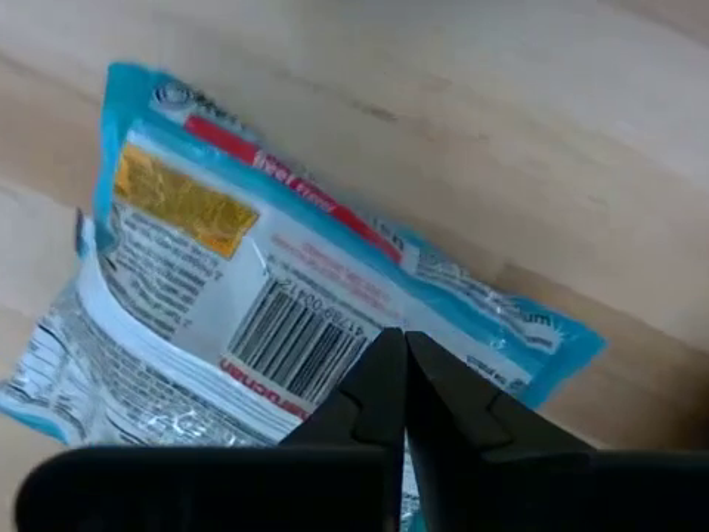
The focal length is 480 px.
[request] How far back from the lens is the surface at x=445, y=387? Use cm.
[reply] 7.5 centimeters
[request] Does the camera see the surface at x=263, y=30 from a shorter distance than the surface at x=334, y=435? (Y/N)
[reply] N
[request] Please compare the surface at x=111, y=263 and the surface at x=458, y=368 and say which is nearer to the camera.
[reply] the surface at x=458, y=368
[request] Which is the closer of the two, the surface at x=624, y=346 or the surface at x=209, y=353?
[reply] the surface at x=209, y=353
